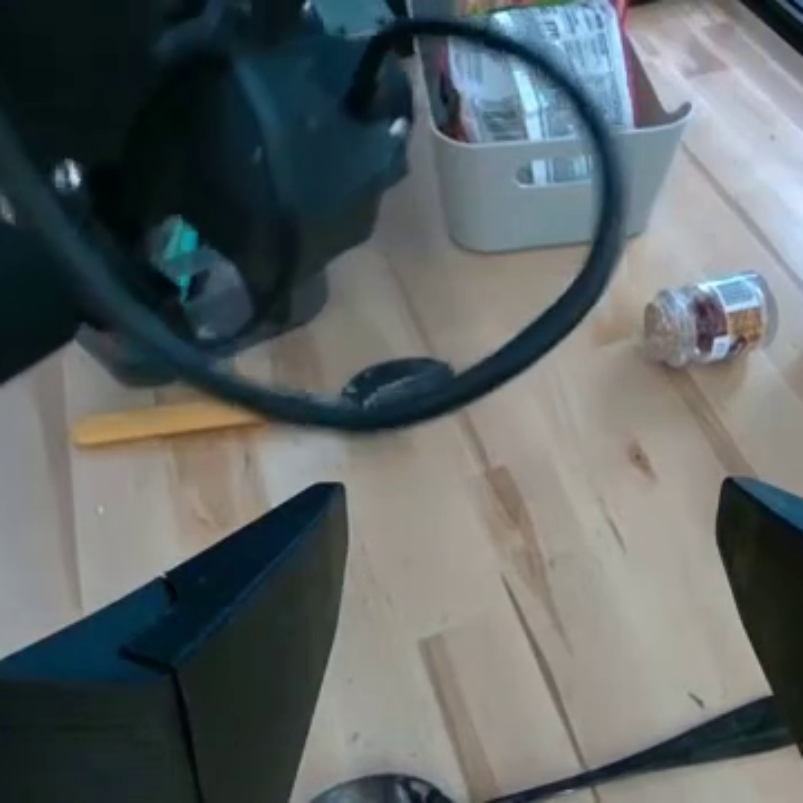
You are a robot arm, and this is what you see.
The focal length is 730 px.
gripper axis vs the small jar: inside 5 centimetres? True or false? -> False
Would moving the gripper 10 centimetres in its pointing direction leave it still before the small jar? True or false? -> True
